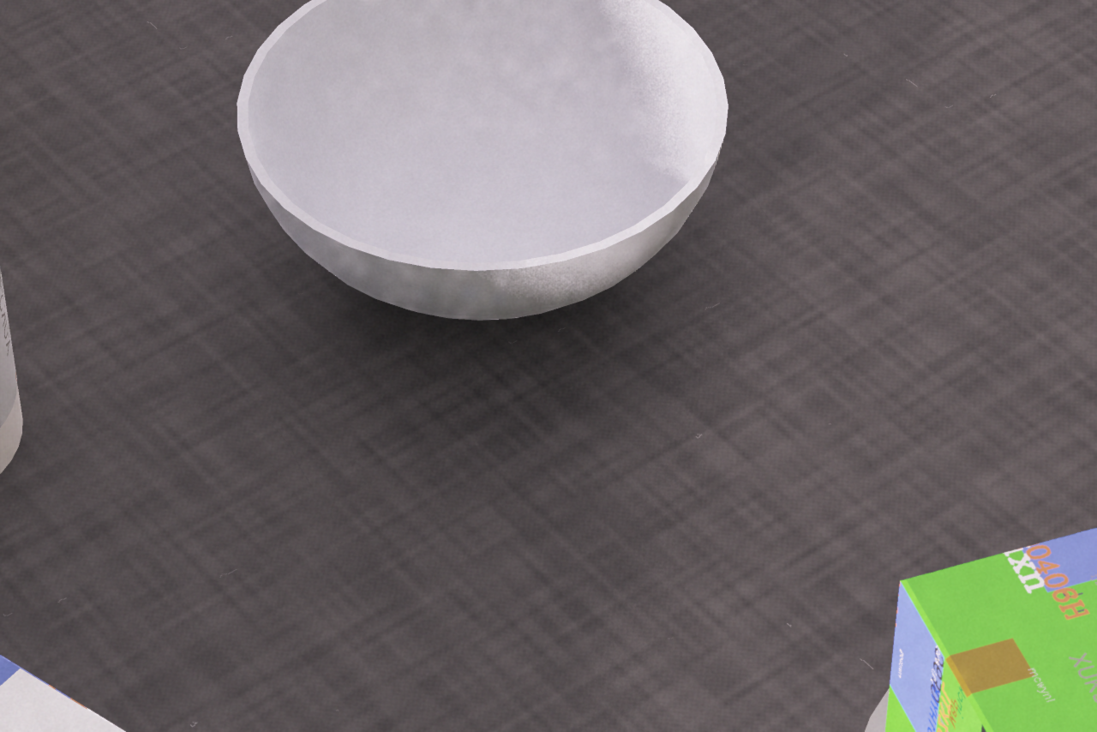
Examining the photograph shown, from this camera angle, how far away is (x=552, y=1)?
1.033 metres

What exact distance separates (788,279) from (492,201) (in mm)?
89

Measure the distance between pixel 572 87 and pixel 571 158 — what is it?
2.1 cm

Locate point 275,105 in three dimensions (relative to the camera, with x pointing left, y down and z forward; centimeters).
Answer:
(7.7, -7.4, 100.5)

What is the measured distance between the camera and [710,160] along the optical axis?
3.168ft

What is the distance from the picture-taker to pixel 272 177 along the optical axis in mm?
991

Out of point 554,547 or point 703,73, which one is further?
point 703,73

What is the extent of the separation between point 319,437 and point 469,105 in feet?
0.433

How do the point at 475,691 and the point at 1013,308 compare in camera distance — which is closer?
the point at 475,691

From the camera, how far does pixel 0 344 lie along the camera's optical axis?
3.038 ft

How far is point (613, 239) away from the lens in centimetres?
94.3

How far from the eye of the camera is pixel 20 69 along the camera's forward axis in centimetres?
106.9

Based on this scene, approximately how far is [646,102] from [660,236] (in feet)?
0.254

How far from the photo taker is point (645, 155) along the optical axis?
101.7 centimetres

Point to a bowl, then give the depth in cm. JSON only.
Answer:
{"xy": [482, 145], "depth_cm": 103.6}

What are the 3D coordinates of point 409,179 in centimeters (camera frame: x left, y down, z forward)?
(4.0, -5.4, 102.6)

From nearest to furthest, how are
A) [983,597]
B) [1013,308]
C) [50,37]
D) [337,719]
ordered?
[983,597]
[337,719]
[1013,308]
[50,37]

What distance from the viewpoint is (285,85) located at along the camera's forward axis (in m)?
1.010
